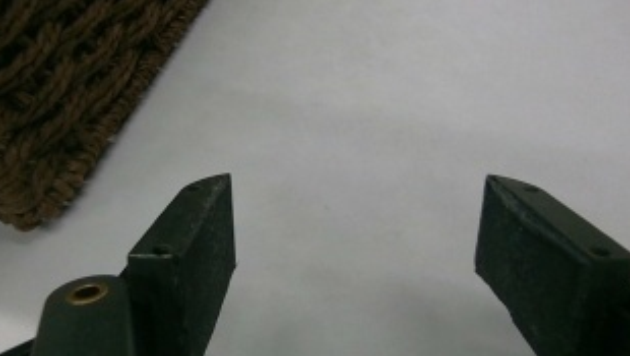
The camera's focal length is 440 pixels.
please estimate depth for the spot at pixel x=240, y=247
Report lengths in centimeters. 13.6 centimeters
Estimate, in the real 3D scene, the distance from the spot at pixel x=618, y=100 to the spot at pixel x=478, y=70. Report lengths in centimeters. 5.4 centimeters
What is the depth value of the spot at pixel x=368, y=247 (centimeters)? 13.5 centimeters
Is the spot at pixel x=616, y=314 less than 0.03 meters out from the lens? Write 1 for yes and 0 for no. 0
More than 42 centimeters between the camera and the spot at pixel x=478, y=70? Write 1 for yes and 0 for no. 0
